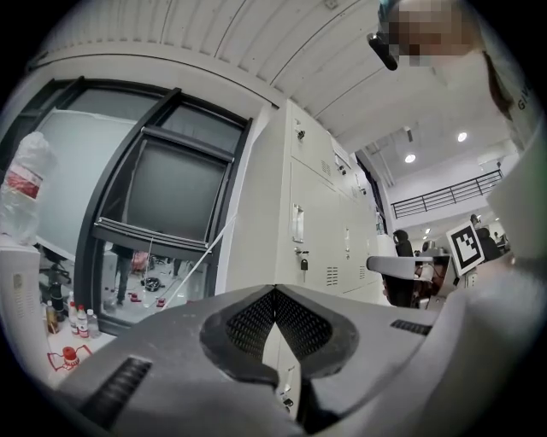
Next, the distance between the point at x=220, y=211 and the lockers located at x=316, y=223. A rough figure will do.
75 centimetres
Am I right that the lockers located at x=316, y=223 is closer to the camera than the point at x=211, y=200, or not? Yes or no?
yes
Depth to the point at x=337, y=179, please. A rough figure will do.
59 centimetres
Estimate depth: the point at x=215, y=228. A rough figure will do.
87 centimetres
